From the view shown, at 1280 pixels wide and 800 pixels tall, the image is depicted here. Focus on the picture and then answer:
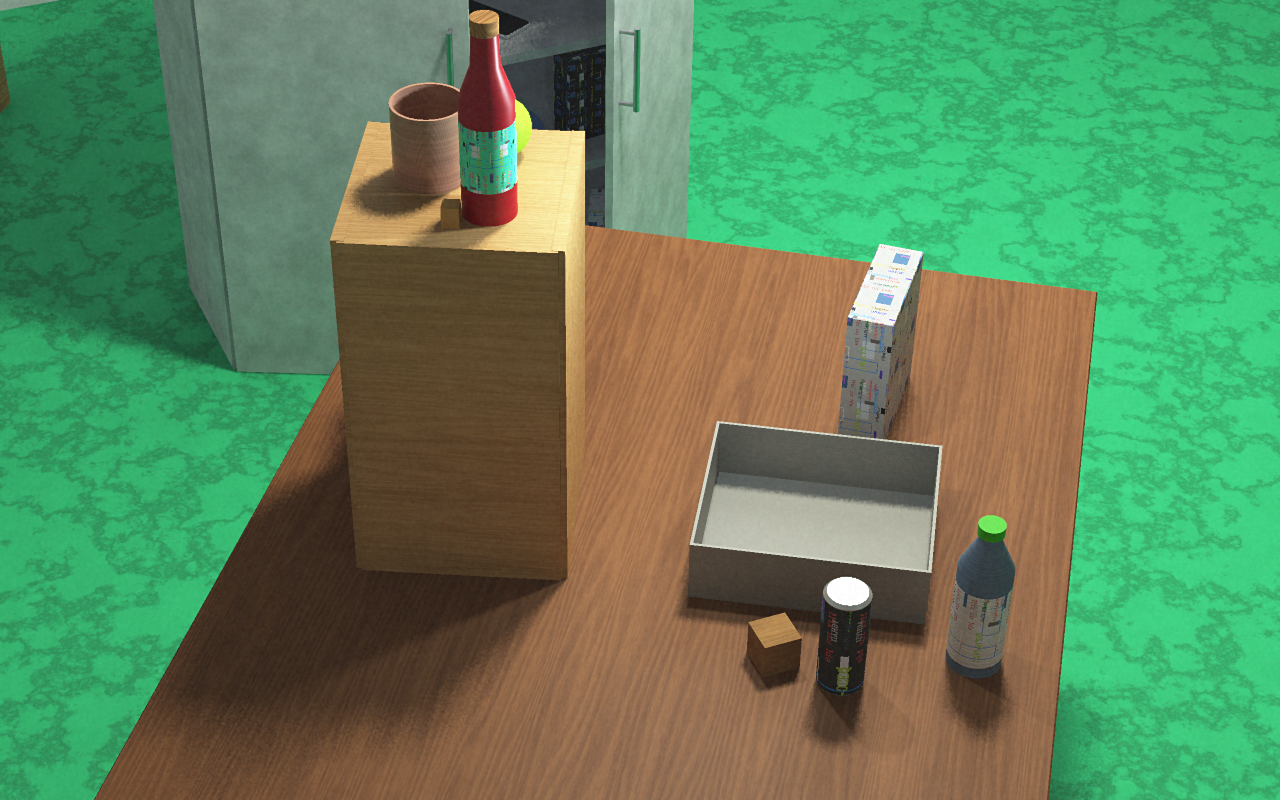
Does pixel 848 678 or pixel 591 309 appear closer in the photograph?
pixel 848 678

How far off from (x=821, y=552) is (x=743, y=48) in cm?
264.7

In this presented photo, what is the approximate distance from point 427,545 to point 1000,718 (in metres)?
0.679

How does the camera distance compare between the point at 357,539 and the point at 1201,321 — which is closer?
the point at 357,539

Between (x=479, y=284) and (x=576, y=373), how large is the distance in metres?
0.262

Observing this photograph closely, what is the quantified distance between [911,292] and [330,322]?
151.6 centimetres

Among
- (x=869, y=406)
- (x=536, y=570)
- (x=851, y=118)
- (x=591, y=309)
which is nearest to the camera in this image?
(x=536, y=570)

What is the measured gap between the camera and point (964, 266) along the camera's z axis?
439.2 cm

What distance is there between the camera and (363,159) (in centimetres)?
247.0

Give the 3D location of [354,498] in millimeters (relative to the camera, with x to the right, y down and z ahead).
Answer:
(-326, 112, 2549)

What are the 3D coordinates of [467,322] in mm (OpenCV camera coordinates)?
(-184, -83, 2386)

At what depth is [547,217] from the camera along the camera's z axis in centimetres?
238.1

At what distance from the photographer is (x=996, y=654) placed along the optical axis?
8.090 feet

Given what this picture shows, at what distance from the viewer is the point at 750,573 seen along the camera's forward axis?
254.4cm

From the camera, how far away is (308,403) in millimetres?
4006

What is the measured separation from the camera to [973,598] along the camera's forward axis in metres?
2.412

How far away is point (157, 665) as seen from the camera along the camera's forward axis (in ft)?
11.366
